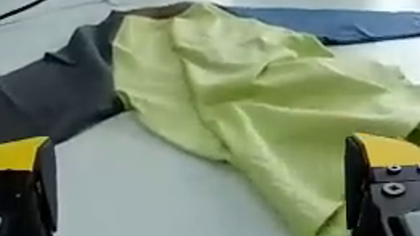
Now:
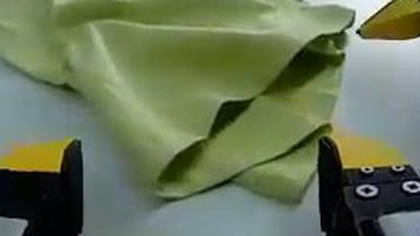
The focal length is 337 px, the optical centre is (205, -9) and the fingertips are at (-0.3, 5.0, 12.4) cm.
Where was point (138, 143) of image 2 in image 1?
[295, 210]
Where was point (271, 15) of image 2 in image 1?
[384, 97]
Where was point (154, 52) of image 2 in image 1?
[295, 133]
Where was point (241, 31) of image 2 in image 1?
[364, 115]
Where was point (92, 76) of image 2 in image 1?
[251, 155]
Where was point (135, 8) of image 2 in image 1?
[270, 91]
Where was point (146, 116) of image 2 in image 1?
[299, 188]
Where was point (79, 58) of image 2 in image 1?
[234, 138]
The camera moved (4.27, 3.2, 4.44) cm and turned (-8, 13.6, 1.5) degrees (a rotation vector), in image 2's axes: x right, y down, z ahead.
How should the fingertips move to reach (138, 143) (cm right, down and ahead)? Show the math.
In image 1: (295, 210)
Lens distortion: too large to triangulate
Depth by eye ≈ 13.1 cm
Right of the camera ≈ -2.8 cm
Down from the camera ≈ 6.5 cm
From the fingertips = (right, down, depth) − fingertips = (-2.8, 6.5, 13.1) − (-0.3, 5.0, 12.4) = (-2.5, 1.5, 0.7) cm
Between the fingers? maybe
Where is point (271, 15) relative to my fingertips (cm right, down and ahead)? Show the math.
In image 1: (384, 97)
Lens distortion: too large to triangulate
Depth by eye ≈ 24.3 cm
Right of the camera = (x − centre x) × depth / focal length = (271 − 205) × 24.3 / 337 = 4.8 cm
Down from the camera = (y − centre y) × depth / focal length = (15 − (-9)) × 24.3 / 337 = 1.7 cm
From the fingertips = (right, down, depth) − fingertips = (4.8, 1.7, 24.3) − (-0.3, 5.0, 12.4) = (5.1, -3.3, 11.9) cm
Between the fingers? no
